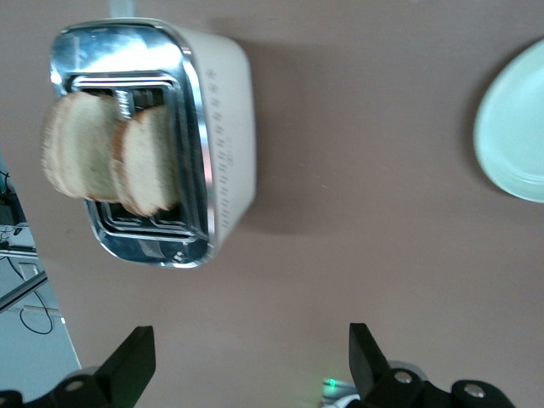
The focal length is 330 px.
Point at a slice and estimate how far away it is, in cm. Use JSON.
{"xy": [142, 165], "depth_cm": 30.1}
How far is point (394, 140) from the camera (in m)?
0.445
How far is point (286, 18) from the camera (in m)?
0.413
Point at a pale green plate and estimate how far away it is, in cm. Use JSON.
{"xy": [508, 127], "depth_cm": 40.5}
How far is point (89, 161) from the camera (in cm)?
31.3
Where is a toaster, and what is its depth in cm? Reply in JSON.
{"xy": [148, 63], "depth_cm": 28.5}
